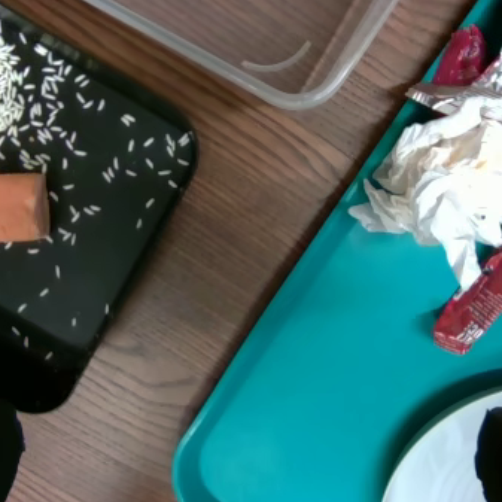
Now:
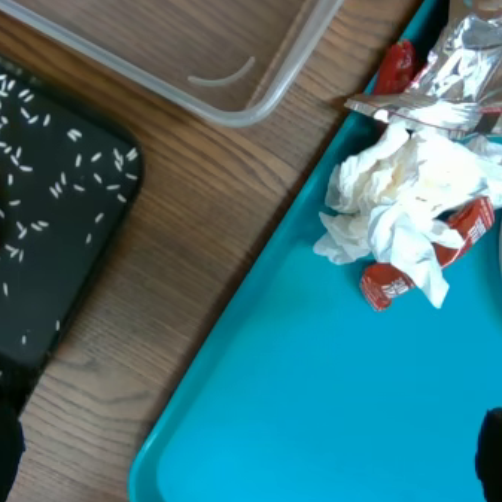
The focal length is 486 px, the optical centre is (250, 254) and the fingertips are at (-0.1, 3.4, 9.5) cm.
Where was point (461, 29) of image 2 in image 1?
out of view
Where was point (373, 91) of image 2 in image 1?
[434, 80]
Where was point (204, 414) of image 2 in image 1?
[249, 403]
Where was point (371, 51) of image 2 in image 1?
[431, 35]
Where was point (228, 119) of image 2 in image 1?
[286, 101]
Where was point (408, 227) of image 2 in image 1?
[455, 204]
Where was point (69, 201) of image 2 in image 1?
[121, 186]
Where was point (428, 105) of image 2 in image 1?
[492, 98]
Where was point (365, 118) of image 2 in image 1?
[425, 108]
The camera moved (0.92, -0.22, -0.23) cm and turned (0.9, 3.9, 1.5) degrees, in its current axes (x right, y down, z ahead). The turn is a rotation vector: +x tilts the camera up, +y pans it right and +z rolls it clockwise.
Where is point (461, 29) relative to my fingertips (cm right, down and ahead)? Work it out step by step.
Same point in image 1: out of view, so can't triangulate
Estimated depth ≈ 22.5 cm
Right of the camera ≈ 9.9 cm
Down from the camera ≈ -10.5 cm
Offset = (right, down, depth) - fingertips = (9.9, -10.5, 22.5) - (-0.1, 3.4, 9.5) = (10.0, -13.9, 13.0) cm
Between the fingers? no
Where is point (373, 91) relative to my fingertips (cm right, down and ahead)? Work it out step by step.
Same point in image 1: (434, 80)
Lens distortion: small
With the camera's turn undone = (434, 80) rotated by (-0.9, -3.9, -1.5) degrees = (392, 88)
Parallax in x = 392 - 373 = 19 px
Pixels from centre = 392 - 250 = 142 px
Depth = (focal length · move right - pixels from centre · move ahead) / parallax = (486 · 0.92 - 142 · (-0.23)) / 19 = (447.12 - (-32.66)) / 19 = 479.78 / 19 = 25.3 cm
Right of the camera = (x - centre x) · depth / focal length = (373 - 250) · 25.3 / 486 = 6.4 cm
Down from the camera = (y - centre y) · depth / focal length = (91 - 254) · 25.3 / 486 = -8.5 cm
Offset = (right, down, depth) - fingertips = (6.4, -8.5, 25.3) - (-0.1, 3.4, 9.5) = (6.5, -11.9, 15.8) cm
Between the fingers? no
